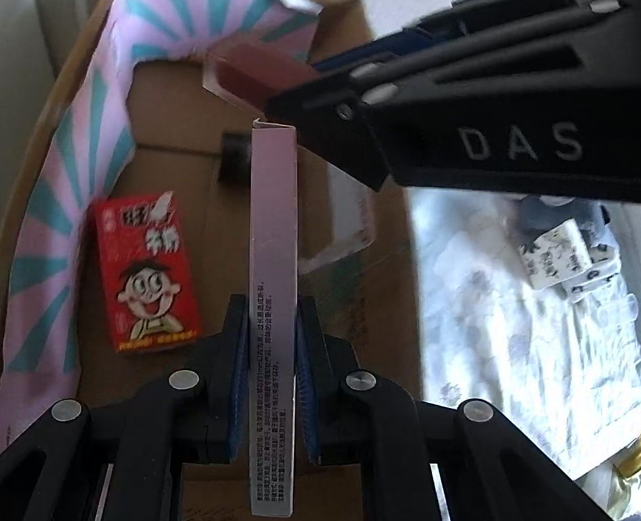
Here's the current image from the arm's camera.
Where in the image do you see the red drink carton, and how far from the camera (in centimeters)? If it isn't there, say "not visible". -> (148, 275), 21 cm
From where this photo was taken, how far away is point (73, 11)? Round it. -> 22 cm
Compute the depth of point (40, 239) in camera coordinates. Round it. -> 14 cm
